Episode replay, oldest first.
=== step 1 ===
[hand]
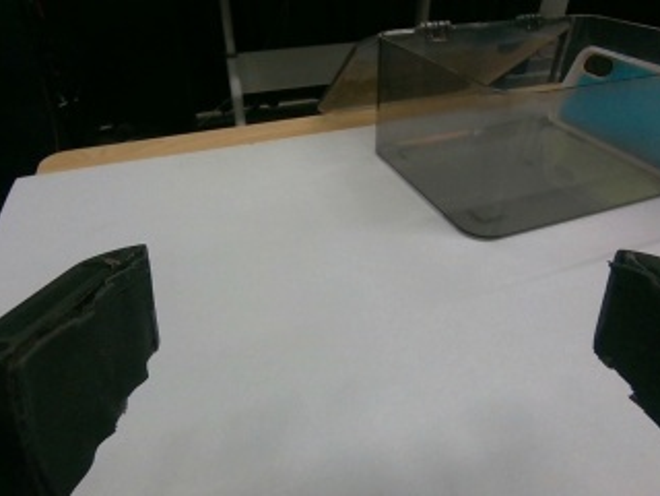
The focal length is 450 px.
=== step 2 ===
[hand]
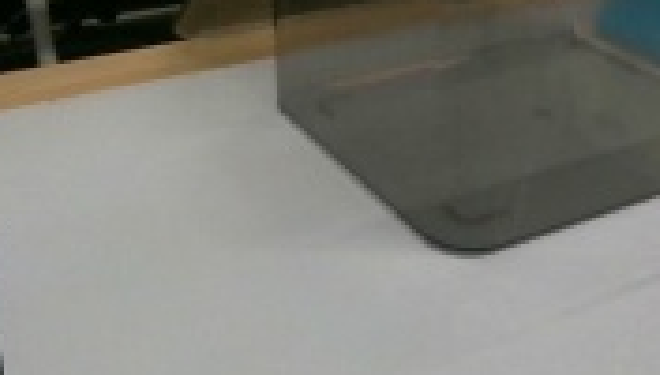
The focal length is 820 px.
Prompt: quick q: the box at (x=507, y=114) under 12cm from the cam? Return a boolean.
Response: false

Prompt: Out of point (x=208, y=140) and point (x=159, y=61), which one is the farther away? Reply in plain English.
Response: Point (x=159, y=61) lies farther out.

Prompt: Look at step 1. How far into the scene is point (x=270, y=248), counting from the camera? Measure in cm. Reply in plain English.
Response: Somewhere near 29.4cm.

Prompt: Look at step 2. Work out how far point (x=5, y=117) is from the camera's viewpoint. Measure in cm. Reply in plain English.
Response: Close to 40.7cm.

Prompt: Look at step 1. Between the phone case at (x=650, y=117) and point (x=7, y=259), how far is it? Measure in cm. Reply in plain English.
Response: Looks like 42.5cm.

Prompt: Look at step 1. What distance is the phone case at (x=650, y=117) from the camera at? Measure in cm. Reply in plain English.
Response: I'd say 28.4cm.

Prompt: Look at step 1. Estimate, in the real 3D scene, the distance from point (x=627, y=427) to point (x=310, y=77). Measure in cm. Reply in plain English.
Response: My estimate is 175.0cm.

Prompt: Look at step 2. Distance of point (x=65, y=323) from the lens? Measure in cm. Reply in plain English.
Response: Its depth is about 27.6cm.

